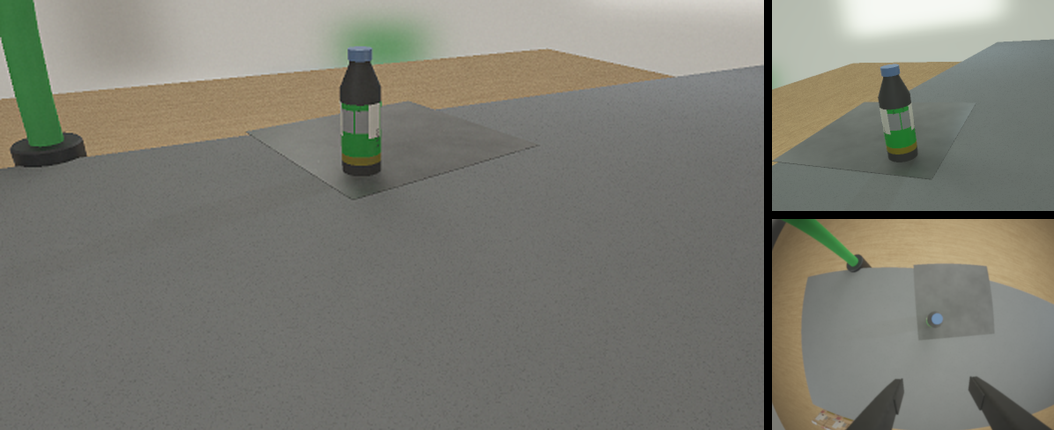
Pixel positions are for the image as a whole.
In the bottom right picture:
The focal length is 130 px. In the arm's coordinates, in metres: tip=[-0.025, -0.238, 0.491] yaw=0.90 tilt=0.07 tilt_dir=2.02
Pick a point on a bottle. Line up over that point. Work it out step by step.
Bottle: pixel (935, 319)
Going straight down, the gripper lands at: (925, 338)
Error right in the image ≈ 0.023 m
Error up in the image ≈ 0.068 m
Image right, in the arm's axes = (cos(yaw), sin(yaw)) = (cos(0.90), sin(0.90)) = (0.622, 0.783)
Image up, in the arm's axes = (-sin(yaw), cos(yaw)) = (-0.783, 0.622)
Move = error right · image right + error up · image up = 0.023 · (0.622, 0.783) + 0.068 · (-0.783, 0.622) = (-0.039, 0.060) m
Target = tip + move = (-0.025, -0.238) + (-0.039, 0.060) = (-0.064, -0.178) m
Distance to move = √((-0.039)² + 0.060²) = 0.072 m
Lined up before the move (within 0.02 m)? 0.072 ≥ 0.02, so no
